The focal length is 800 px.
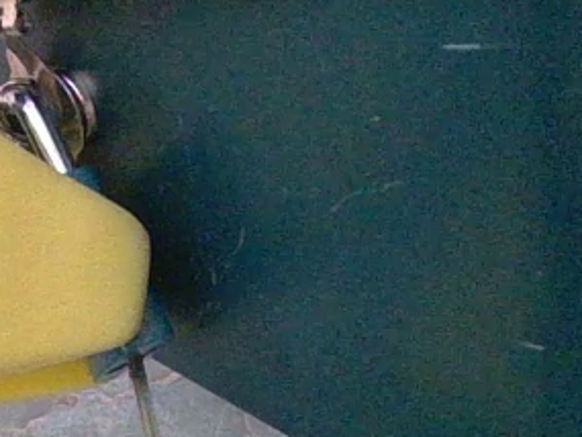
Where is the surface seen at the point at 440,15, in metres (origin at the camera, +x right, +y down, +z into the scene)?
(0.011, -0.016, 0.064)

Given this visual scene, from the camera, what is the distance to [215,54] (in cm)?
8.3

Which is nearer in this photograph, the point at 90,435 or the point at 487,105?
the point at 487,105

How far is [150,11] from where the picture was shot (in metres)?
0.089

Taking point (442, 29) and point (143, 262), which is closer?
point (442, 29)

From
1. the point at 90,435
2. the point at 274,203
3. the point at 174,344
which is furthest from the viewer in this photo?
the point at 90,435

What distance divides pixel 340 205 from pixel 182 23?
0.026 m

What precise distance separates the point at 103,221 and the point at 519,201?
0.048 meters

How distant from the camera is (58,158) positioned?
105 millimetres

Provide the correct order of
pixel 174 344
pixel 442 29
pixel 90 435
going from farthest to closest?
pixel 90 435
pixel 174 344
pixel 442 29

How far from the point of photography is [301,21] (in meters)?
0.073

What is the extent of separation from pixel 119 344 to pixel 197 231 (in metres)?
0.017

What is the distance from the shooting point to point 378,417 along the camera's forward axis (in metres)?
0.091

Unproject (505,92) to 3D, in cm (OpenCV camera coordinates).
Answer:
(1.6, -1.0, 6.4)

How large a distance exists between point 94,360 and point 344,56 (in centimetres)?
5.9

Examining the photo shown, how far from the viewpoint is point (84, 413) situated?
251mm

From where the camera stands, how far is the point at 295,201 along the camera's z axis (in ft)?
0.279

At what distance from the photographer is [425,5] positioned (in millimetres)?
65

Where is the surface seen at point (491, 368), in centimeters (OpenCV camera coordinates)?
(1.8, 1.4, 7.7)

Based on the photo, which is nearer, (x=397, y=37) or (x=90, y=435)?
(x=397, y=37)

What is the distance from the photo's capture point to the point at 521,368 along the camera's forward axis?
7.4 centimetres

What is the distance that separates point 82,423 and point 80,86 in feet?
0.562
